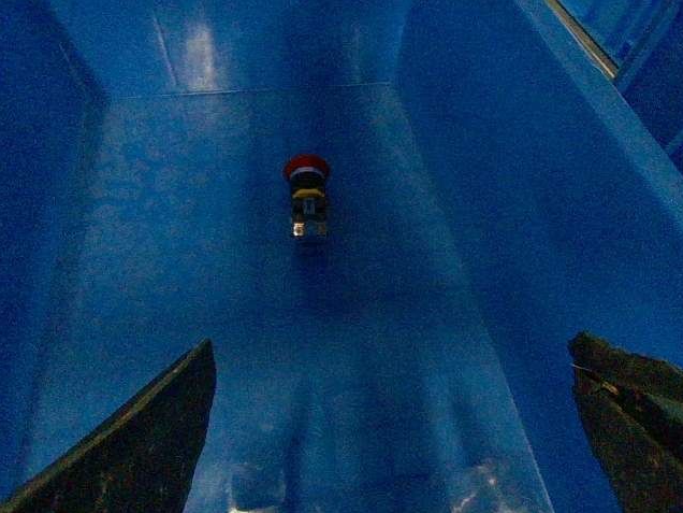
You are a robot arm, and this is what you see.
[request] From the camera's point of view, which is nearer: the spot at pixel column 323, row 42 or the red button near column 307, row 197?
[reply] The red button near column 307, row 197.
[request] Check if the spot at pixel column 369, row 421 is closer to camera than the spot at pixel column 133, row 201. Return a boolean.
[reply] True
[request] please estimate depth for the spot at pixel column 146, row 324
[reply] 309 mm.
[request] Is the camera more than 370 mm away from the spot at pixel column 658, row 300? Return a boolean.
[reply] False
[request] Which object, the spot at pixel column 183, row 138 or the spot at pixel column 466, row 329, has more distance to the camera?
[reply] The spot at pixel column 183, row 138.
